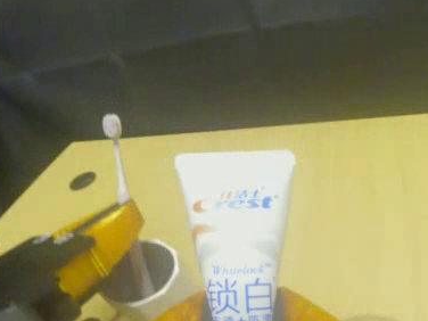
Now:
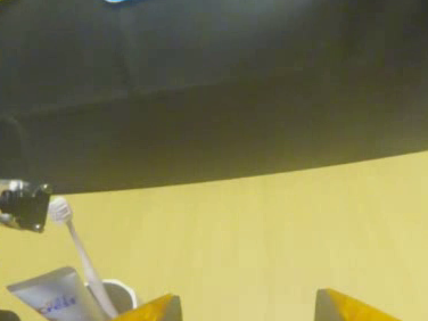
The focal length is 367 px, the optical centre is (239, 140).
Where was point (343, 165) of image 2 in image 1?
out of view
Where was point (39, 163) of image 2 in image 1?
[145, 102]
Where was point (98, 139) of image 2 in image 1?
[215, 77]
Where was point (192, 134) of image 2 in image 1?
[320, 73]
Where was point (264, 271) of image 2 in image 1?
[406, 216]
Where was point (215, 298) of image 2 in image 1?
[356, 244]
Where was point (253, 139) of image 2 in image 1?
[383, 81]
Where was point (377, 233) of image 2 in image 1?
out of view
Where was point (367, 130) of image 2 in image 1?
out of view
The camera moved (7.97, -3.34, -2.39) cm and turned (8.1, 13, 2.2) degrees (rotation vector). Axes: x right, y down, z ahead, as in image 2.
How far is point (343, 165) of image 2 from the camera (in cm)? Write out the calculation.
Match in image 1: out of view, so can't triangulate
Estimated depth: about 63.9 cm
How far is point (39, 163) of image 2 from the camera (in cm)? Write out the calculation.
Match in image 1: (145, 102)
Lens distortion: too large to triangulate
Estimated depth: about 77.1 cm
